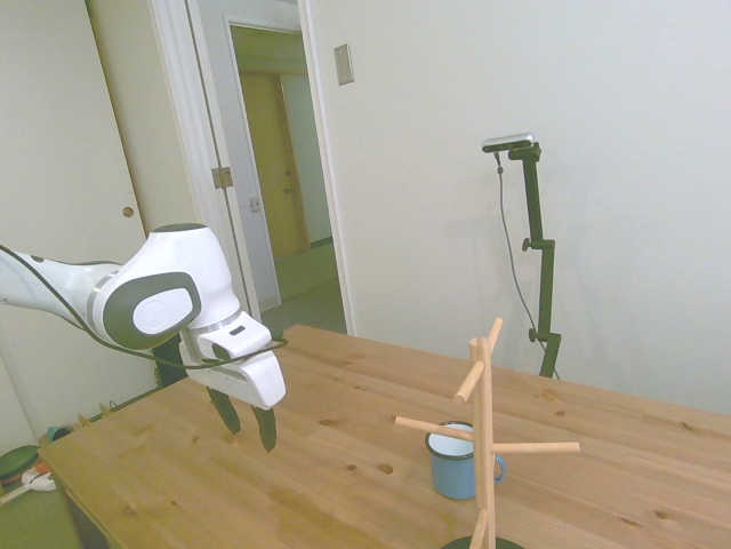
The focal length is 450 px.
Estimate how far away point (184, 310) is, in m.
0.541
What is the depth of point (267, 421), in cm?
65.3
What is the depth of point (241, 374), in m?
0.611
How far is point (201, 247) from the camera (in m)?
0.570
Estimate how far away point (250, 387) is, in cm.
60.4
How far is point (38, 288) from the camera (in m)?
0.530
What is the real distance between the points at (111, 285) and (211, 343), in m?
0.140
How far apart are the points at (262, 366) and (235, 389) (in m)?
0.075
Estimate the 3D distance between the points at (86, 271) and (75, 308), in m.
0.049
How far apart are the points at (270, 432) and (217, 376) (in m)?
0.113
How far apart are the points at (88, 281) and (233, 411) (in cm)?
29.8
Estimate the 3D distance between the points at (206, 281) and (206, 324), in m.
0.057
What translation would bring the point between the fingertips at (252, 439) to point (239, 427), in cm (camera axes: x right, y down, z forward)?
-2.9, -1.0, 2.7
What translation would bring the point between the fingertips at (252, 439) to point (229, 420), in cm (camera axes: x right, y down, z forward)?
-4.1, -2.7, 1.1
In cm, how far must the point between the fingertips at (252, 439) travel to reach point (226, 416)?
5.5
